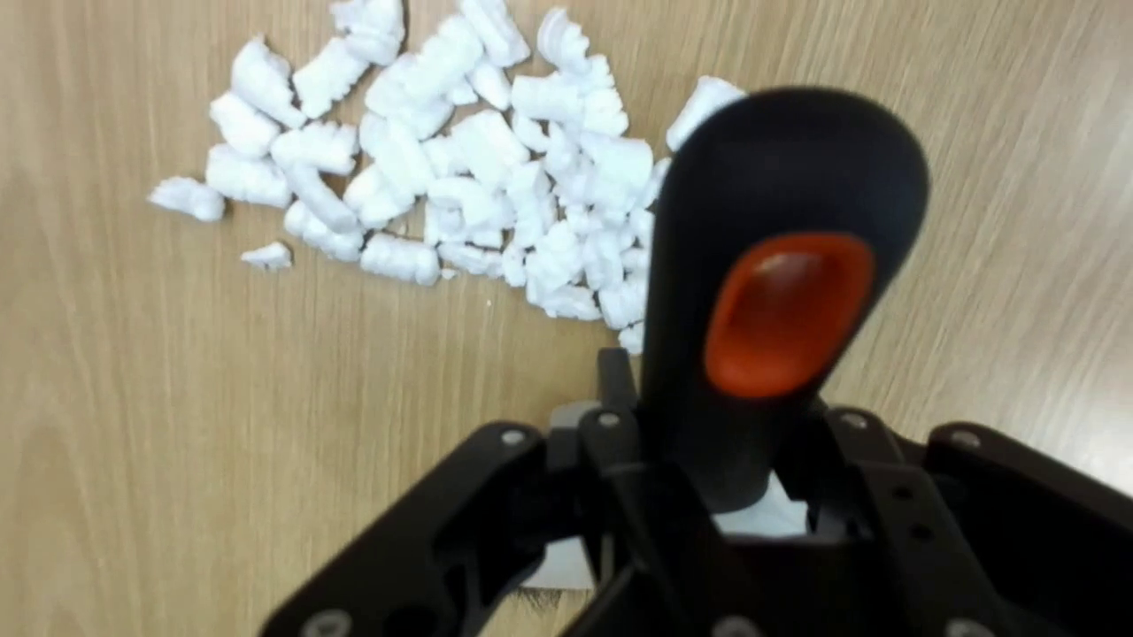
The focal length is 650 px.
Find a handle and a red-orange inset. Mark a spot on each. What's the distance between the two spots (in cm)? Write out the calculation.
Handle: at (792, 204), depth ≈ 7.9 cm
Red-orange inset: at (792, 297), depth ≈ 8.9 cm
Difference across the image ≈ 1.1 cm
Depth difference = 8.9 − 7.9 = 1.0 cm
Total distance = √(difference across the image² + depth difference²) = √(1.1² + 1.0²) = 1.5 cm
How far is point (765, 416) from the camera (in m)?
0.114
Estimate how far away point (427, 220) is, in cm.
25.3
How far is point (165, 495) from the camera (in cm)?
29.9
